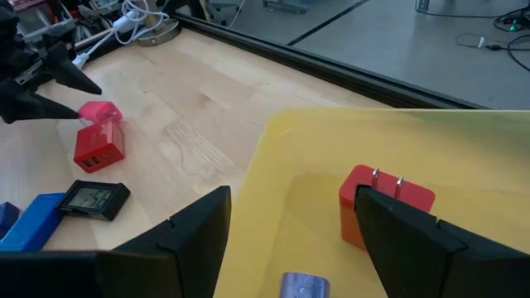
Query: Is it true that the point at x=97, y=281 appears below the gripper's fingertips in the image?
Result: yes
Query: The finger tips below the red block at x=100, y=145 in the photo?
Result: yes
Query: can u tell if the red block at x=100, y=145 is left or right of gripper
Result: left
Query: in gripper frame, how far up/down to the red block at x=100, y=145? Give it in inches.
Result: 1.6 inches down
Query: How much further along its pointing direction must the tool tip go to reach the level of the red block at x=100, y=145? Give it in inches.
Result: ~7.1 inches
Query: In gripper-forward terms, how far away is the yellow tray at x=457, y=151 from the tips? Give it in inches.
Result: ~2.9 inches
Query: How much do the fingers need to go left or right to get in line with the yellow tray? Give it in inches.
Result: 4.8 inches right
